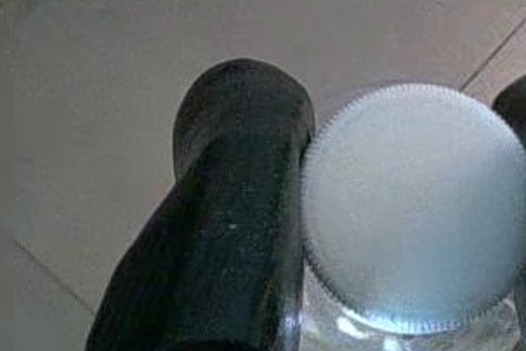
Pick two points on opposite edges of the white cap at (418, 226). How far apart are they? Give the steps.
Physical size: about 2.9 cm
Edges: (418, 86), (418, 332)
Size in the image = 332 - 86 = 246 px
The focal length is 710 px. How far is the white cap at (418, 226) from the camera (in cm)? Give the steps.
Distance = focal length * physical size / size in the image = 710 * 2.9 / 246 = 8.4 cm
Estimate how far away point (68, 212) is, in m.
0.666
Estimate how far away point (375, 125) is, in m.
0.086
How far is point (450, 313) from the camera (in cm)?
7.7
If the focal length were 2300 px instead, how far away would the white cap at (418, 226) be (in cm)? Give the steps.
Distance = focal length * physical size / size in the image = 2300 * 2.9 / 246 = 27.1 cm
